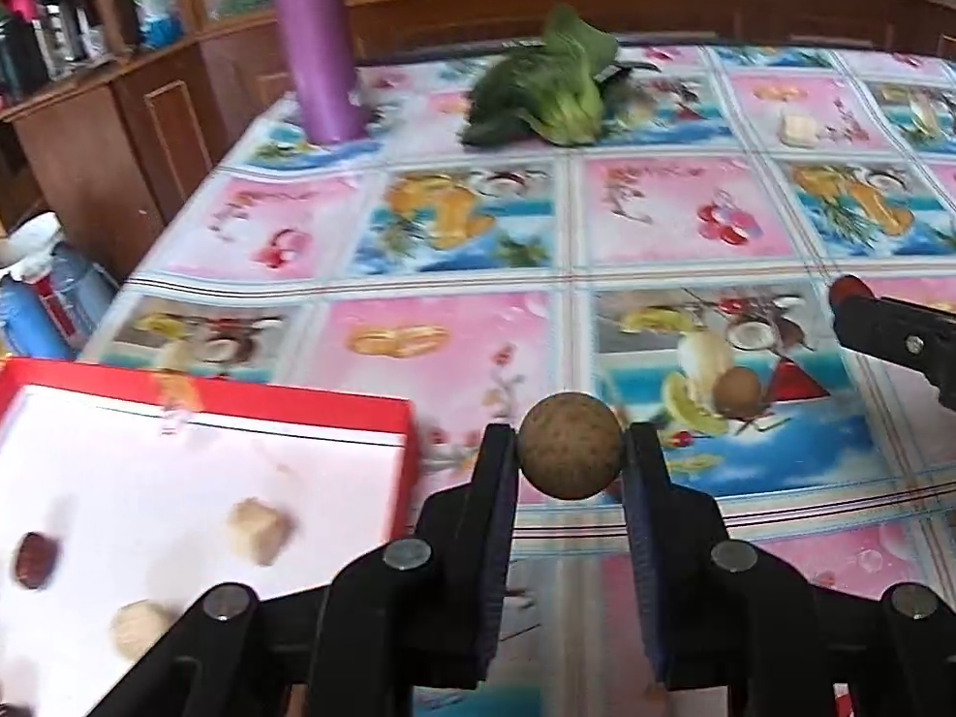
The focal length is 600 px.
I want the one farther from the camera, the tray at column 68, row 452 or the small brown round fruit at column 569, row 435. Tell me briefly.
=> The tray.
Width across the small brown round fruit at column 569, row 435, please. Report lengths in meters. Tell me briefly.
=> Somewhere near 0.021 m.
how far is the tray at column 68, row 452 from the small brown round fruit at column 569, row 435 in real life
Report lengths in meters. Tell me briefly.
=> ~0.284 m
